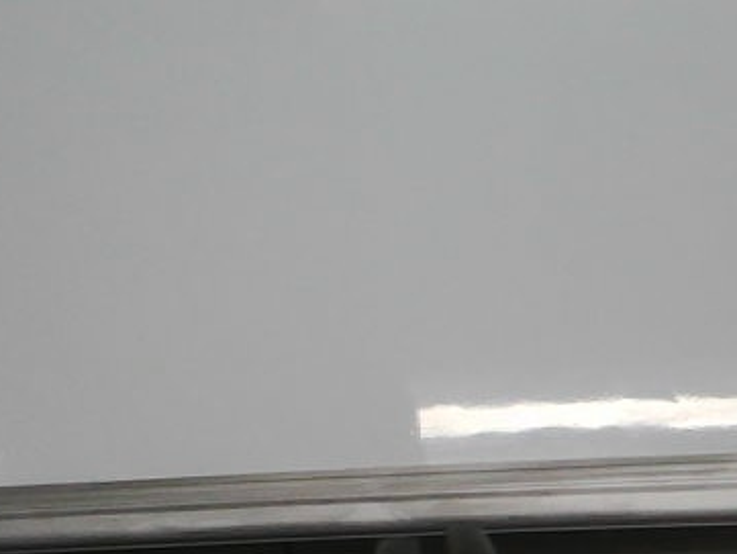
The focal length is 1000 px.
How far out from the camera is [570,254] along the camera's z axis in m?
0.316

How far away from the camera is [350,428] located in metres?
0.321

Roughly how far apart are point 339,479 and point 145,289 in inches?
3.58

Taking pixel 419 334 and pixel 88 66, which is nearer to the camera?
pixel 419 334

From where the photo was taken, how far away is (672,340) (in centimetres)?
30.8

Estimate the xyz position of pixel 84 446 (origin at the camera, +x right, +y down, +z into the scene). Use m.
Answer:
(-0.094, 0.056, 0.336)

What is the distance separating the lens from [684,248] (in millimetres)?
310

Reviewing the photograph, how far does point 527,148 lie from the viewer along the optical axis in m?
0.321

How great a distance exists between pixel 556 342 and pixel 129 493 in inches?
5.79

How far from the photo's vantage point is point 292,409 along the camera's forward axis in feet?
1.068

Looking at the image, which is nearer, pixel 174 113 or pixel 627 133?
pixel 627 133

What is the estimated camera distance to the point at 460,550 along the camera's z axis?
10.6 centimetres

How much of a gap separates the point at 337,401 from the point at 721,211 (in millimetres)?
136

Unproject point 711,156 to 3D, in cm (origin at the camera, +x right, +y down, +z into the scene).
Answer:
(10.8, -3.8, 31.1)

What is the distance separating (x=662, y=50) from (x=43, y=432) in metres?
0.236

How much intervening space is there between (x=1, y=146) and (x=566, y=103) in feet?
0.632

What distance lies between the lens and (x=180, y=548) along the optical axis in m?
0.333

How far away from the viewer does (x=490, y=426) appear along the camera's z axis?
0.314m

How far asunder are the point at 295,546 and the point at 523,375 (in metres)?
0.094

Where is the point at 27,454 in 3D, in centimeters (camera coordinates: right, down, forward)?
(-11.3, 5.9, 33.9)
